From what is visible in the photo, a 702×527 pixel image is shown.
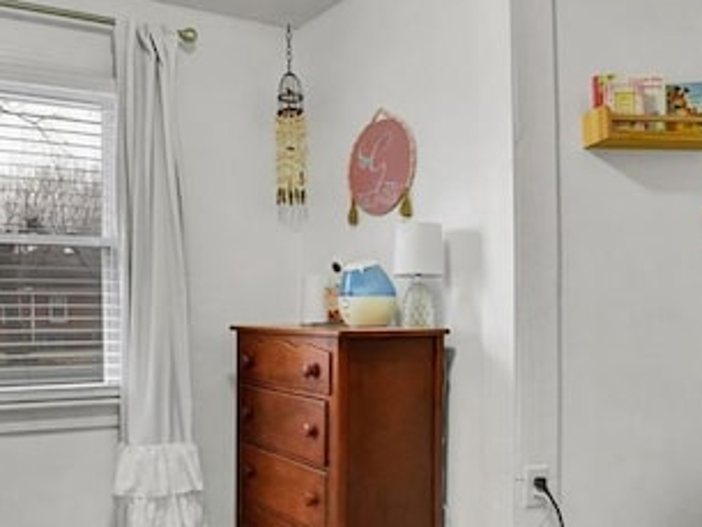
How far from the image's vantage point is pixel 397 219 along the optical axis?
2.72 metres

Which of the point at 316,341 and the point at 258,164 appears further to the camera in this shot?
the point at 258,164

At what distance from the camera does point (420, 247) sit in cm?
240

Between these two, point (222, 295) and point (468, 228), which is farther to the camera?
point (222, 295)

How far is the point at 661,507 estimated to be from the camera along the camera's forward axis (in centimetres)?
245

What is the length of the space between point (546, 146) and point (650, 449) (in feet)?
3.27

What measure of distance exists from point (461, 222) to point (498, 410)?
616 mm

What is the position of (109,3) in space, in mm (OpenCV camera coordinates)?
(-937, -1002, 2768)

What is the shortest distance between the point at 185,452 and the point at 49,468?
0.51m

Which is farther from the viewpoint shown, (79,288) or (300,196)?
(300,196)

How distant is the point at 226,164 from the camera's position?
302cm

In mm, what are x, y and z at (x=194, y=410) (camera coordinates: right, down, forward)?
(-637, 601, 2849)

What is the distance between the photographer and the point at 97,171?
2750 millimetres

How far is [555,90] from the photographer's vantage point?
2.40m

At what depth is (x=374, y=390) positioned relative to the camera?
227cm

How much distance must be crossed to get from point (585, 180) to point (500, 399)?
0.71 m

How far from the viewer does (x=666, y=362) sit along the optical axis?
8.15 ft

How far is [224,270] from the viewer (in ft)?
9.77

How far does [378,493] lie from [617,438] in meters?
0.75

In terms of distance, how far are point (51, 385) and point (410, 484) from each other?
4.40ft

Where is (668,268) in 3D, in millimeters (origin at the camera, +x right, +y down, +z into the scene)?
(955, 29, 2504)
